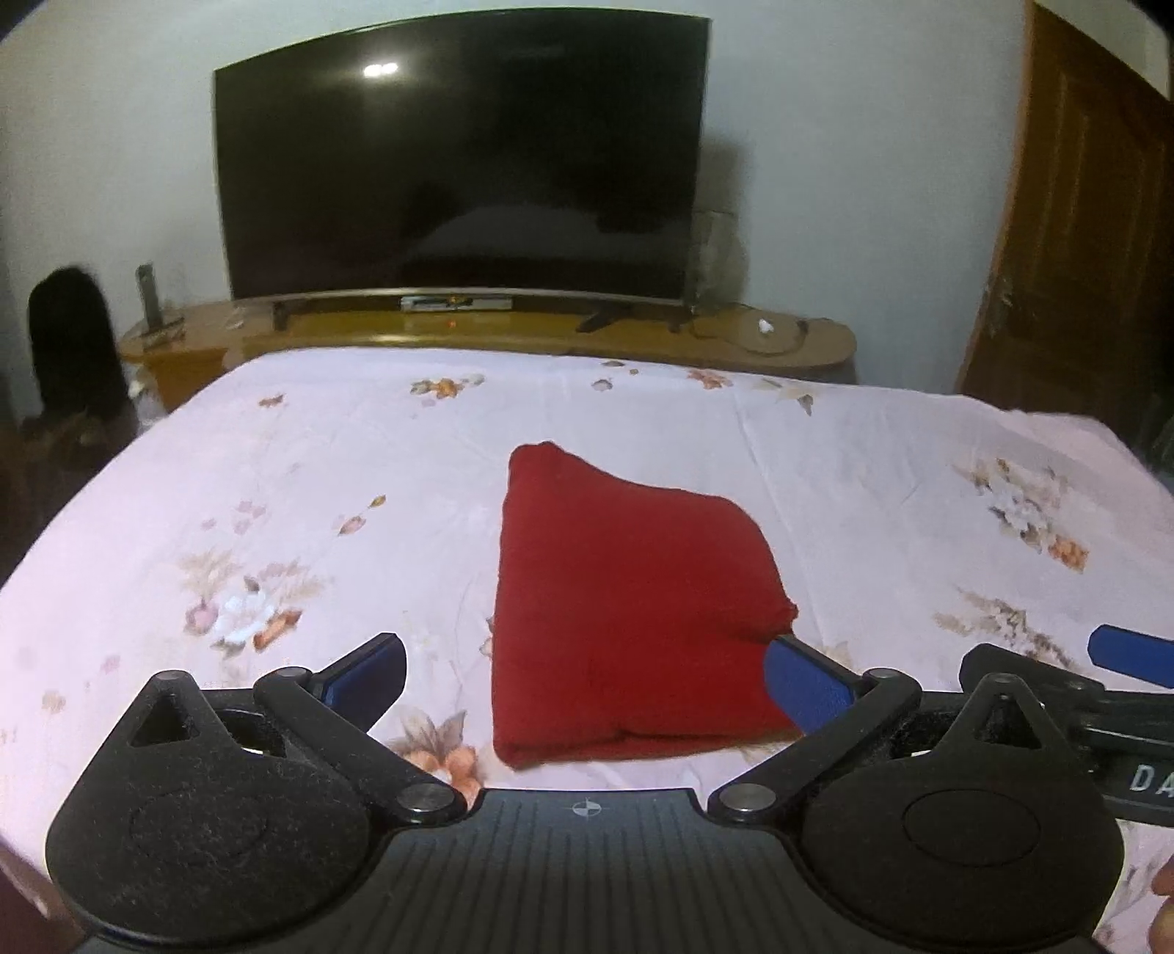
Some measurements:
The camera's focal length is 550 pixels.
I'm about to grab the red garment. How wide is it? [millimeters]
Approximately 210 mm.
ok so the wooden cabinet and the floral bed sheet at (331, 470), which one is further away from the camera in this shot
The wooden cabinet.
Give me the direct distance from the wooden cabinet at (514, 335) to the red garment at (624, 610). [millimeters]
Approximately 904 mm.
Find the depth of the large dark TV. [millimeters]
Approximately 1008 mm.
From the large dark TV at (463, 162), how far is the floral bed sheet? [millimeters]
Approximately 842 mm.
